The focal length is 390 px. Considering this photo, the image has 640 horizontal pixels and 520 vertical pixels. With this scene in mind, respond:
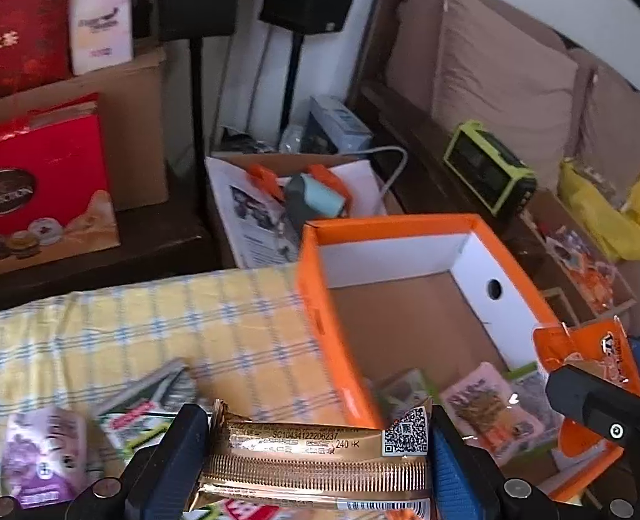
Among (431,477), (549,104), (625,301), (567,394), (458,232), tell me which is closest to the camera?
(431,477)

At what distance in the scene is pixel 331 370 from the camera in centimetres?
27.3

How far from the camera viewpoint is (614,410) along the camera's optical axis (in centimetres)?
9.3

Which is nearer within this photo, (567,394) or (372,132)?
(567,394)

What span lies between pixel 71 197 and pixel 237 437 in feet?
1.665

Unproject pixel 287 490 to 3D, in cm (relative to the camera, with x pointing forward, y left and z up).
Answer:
(9.0, 0.9, -6.2)

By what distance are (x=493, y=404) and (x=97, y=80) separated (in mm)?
610

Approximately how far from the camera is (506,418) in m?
0.249

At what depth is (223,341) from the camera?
0.283 meters

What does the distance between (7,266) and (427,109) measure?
0.896 metres

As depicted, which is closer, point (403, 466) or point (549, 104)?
point (403, 466)

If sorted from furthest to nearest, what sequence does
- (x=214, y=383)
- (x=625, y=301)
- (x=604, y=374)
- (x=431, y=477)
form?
(x=625, y=301) → (x=214, y=383) → (x=604, y=374) → (x=431, y=477)

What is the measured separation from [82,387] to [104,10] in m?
0.515

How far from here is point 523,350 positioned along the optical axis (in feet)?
0.978

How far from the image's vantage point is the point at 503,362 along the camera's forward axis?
0.318 metres

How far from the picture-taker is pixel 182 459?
0.275ft

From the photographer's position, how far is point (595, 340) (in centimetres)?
14.8

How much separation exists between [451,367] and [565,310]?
0.323 metres

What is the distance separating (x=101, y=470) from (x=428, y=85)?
3.006ft

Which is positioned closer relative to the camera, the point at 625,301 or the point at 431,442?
the point at 431,442

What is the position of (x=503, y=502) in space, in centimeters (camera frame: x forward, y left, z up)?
(6.4, -4.0, -5.0)

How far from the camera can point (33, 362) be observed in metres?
0.228

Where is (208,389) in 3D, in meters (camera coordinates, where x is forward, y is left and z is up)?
(0.253, 0.079, -0.090)
